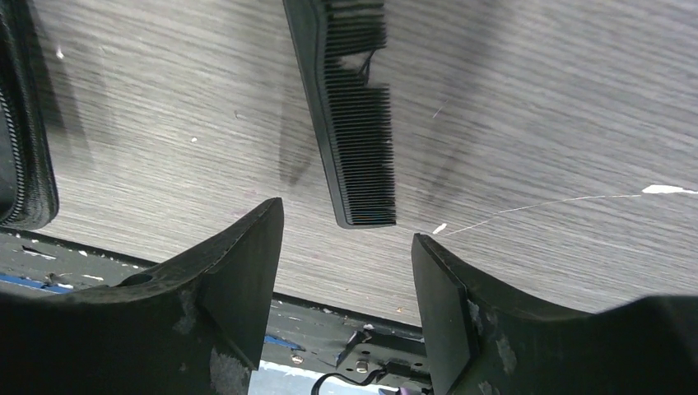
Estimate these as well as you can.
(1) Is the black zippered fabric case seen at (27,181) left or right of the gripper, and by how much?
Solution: Left by 4.6 in.
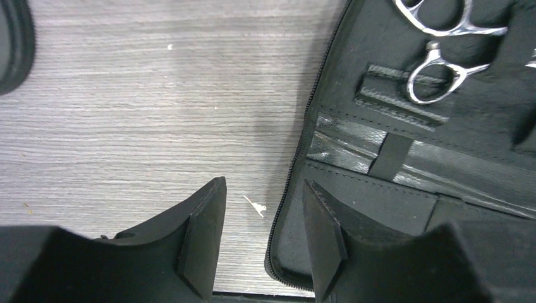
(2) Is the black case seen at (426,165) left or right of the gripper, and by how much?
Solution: Right by 4.4 in.
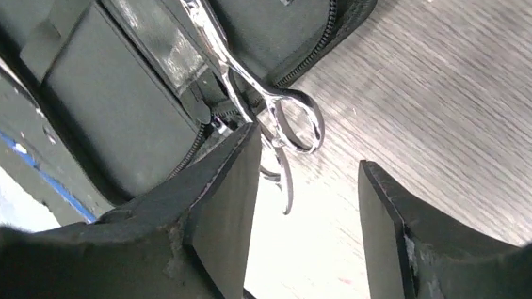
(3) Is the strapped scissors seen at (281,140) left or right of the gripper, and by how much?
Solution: Left by 0.5 in.
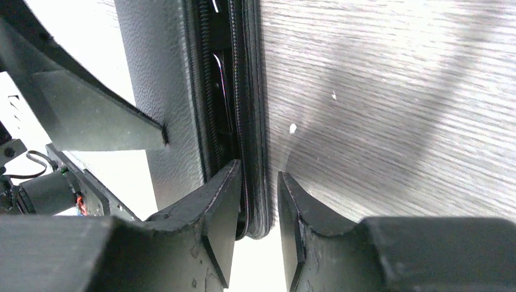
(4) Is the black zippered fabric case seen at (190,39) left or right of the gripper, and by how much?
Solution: Left by 1.2 in.
